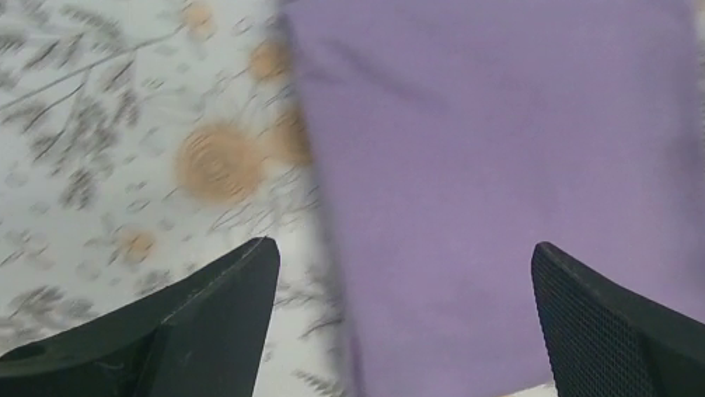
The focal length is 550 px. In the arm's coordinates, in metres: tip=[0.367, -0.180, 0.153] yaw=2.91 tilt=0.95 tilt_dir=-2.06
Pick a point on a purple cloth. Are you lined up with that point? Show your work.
Purple cloth: at (492, 115)
Spot straight below the gripper: (313, 229)
Error right in the picture ≈ 0.097 m
Error up in the picture ≈ 0.061 m
Picture right, in the arm's axes = (cos(yaw), sin(yaw)) = (cos(2.91), sin(2.91)) = (-0.973, 0.230)
Picture up, in the arm's axes = (-sin(yaw), cos(yaw)) = (-0.230, -0.973)
Move = error right × picture right + error up × picture up = 0.097 × (-0.973, 0.230) + 0.061 × (-0.230, -0.973) = (-0.108, -0.037) m
Target = tip + move = (0.367, -0.180) + (-0.108, -0.037) = (0.259, -0.217) m
Length of the move = √((-0.108)² + (-0.037)²) = 0.114 m
Lined up (within 0.02 m)? 0.114 ≥ 0.02, so no
